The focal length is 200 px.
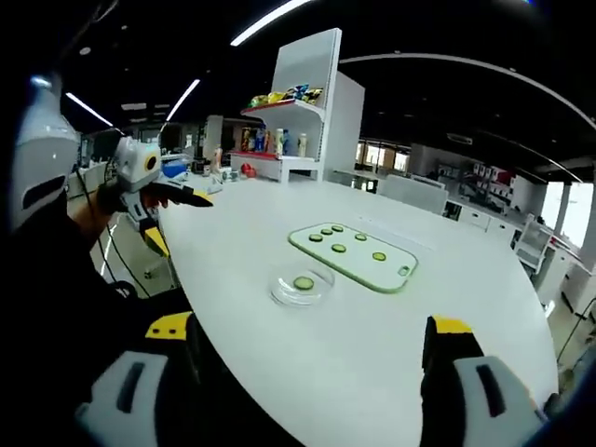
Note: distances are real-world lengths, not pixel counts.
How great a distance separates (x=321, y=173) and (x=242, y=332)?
1.395m

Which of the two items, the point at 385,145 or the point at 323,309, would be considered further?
the point at 385,145

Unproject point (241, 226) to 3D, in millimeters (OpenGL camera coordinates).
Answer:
(-183, -7, -511)

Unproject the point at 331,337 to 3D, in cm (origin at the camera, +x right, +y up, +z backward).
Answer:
(2.8, -14.6, -22.2)

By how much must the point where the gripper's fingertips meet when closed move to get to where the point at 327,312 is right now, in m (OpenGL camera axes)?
(0.015, -0.074, -0.139)

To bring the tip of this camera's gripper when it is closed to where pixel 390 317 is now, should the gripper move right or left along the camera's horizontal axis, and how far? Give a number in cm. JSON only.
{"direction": "right", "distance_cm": 11.5}

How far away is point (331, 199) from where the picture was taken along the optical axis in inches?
36.75

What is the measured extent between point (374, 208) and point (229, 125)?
6.622 meters

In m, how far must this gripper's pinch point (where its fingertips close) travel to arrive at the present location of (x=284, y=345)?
0.124

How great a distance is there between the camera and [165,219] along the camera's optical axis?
0.485 meters

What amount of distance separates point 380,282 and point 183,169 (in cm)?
139.9

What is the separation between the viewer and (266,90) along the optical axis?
422.2cm

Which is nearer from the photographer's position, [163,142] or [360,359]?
[360,359]

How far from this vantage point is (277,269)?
0.355 meters

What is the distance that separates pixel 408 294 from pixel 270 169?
3.720 ft

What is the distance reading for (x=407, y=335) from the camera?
22.3 cm

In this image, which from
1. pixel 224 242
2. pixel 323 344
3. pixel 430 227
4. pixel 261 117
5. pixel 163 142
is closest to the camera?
pixel 323 344

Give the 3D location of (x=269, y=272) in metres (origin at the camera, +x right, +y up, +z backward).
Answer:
(-0.071, -0.087, -0.343)

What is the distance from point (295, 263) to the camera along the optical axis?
0.382m

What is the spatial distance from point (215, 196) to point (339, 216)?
1.693 feet

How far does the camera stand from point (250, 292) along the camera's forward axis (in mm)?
284

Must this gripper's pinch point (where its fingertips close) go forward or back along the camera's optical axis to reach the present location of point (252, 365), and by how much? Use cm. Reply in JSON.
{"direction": "forward", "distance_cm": 4.0}

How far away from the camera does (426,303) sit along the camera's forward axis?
0.950 ft

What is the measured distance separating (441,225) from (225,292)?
0.924 meters

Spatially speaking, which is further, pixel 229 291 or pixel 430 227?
pixel 430 227

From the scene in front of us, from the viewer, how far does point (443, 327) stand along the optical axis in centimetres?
7.6

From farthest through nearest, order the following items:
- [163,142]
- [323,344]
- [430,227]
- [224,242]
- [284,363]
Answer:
[163,142], [430,227], [224,242], [323,344], [284,363]
